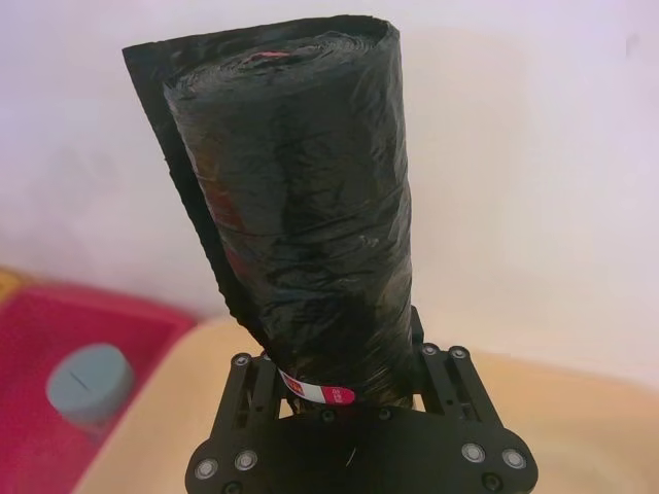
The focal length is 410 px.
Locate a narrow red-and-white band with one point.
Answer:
(320,393)

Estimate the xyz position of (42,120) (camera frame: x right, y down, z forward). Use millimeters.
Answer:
(-187, -82, 259)

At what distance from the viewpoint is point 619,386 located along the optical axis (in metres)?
0.260

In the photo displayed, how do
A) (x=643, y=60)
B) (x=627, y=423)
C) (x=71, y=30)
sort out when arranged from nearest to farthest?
(x=643, y=60) → (x=71, y=30) → (x=627, y=423)

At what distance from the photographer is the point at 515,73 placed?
162 mm

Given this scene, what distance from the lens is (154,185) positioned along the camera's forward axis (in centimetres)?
27.1

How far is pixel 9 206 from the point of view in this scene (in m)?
0.327

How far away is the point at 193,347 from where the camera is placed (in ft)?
1.000

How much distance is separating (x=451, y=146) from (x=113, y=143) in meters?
0.206

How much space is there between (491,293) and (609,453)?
0.158 meters

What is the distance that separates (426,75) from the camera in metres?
0.173

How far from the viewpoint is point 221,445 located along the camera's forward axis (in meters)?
0.108

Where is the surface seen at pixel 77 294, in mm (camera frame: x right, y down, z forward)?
(-220, 42, 348)

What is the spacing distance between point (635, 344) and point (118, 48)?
337 mm

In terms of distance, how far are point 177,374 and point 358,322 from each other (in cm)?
23.6

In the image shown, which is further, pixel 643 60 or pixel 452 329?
pixel 452 329

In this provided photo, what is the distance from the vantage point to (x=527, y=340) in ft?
0.868

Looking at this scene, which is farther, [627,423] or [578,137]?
[627,423]
